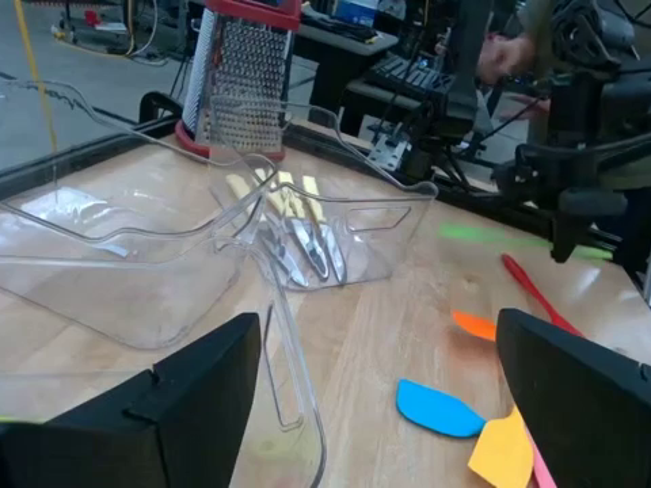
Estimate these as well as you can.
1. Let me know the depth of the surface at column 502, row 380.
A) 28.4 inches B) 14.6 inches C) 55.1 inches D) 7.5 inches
B)
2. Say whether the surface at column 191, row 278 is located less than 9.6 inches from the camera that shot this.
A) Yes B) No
B)
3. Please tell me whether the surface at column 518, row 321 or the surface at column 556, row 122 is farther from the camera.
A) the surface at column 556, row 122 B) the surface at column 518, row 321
A)
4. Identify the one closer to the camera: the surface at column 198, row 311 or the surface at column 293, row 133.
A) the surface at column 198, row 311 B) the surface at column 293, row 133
A)
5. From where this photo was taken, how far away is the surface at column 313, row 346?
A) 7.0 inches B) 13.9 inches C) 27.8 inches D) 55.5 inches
B)
